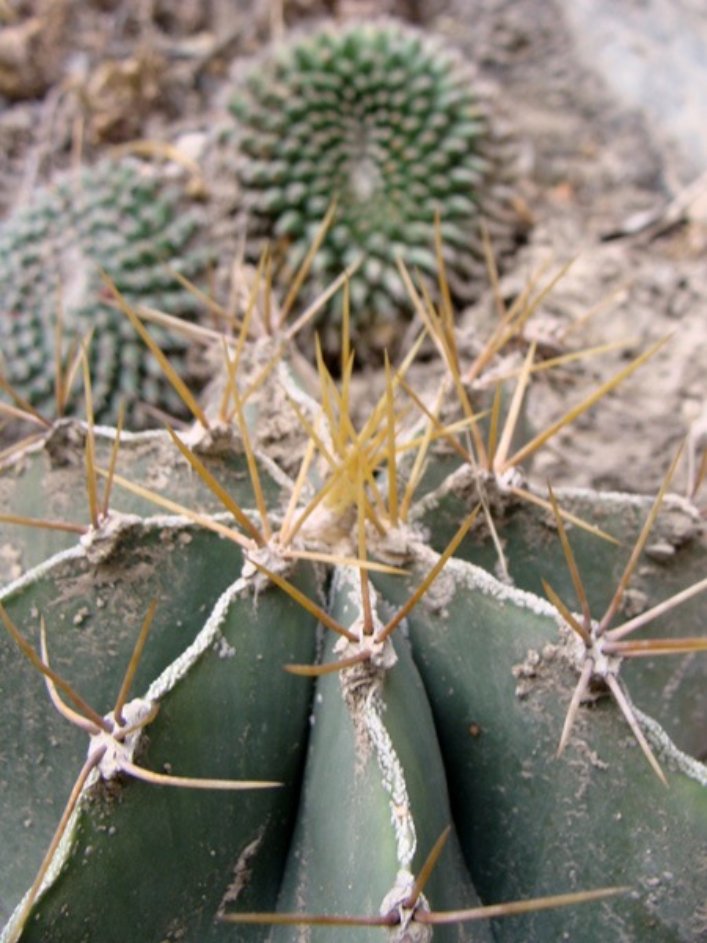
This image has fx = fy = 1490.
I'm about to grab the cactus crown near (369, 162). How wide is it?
3.5 inches
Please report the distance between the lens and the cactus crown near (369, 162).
17.8 inches
